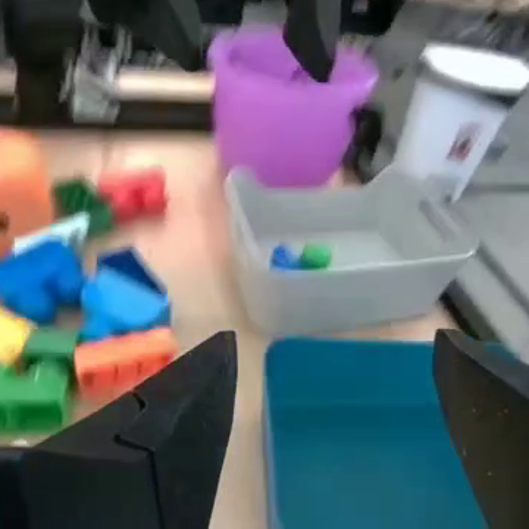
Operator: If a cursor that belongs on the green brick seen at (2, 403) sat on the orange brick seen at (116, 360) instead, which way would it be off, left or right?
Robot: right
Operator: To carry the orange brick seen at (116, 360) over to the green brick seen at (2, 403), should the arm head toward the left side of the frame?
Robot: yes
